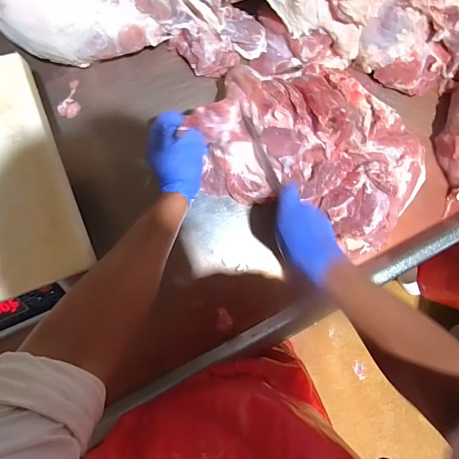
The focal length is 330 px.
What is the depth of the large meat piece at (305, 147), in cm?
54.8
